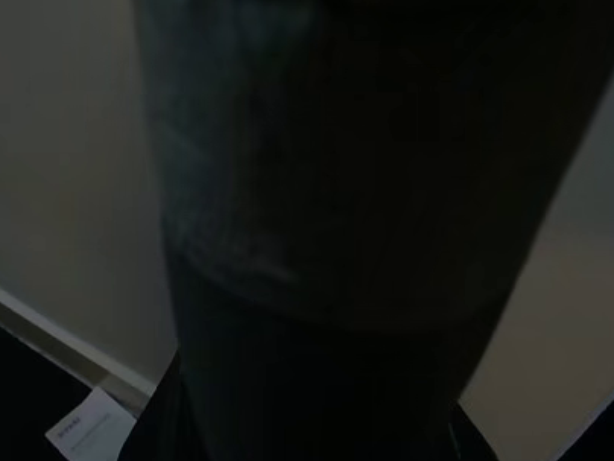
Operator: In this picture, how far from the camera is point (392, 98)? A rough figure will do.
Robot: 5 centimetres
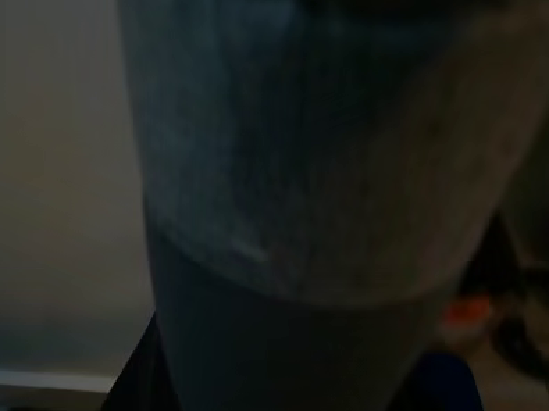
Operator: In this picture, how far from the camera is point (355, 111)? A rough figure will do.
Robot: 5 centimetres
